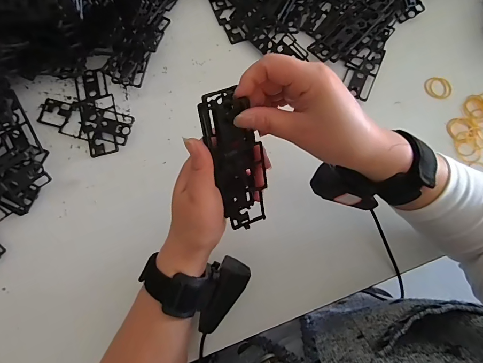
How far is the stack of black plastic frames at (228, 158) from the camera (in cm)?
26.9
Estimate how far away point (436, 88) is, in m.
0.41
